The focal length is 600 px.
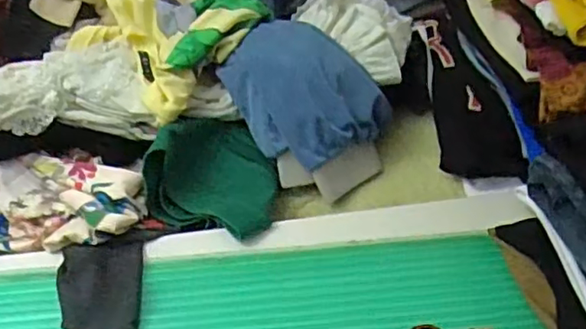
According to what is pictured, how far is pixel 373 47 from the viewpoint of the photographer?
0.716 meters

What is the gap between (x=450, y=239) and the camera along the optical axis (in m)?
0.594

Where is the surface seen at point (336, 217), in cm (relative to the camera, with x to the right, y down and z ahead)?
(4.6, 5.7, 64.5)

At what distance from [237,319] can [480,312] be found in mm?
225

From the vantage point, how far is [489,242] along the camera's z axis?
581 mm

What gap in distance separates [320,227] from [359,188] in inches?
3.66

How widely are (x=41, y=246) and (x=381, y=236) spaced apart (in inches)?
13.53

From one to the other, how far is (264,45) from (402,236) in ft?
0.861

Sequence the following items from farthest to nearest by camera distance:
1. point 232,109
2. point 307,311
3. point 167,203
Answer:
1. point 232,109
2. point 167,203
3. point 307,311

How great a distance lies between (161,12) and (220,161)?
0.677 ft

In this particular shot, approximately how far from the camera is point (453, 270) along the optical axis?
22.73 inches

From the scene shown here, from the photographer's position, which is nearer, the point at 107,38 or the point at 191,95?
the point at 191,95

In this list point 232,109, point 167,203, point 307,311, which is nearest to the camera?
point 307,311

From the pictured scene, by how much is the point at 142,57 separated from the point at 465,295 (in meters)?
0.456

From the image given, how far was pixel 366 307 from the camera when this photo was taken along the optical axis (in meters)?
0.581

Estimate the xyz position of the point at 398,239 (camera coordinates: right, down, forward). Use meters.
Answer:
(0.108, 0.076, 0.613)

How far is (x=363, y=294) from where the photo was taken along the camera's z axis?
588 millimetres

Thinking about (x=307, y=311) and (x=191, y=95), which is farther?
(x=191, y=95)

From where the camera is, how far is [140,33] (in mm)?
760

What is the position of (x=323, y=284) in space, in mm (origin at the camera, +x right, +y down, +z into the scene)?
(30, 118, 596)

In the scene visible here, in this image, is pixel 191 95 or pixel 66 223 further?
pixel 191 95

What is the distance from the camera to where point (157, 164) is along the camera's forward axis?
25.01 inches

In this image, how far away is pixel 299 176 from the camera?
0.676 meters
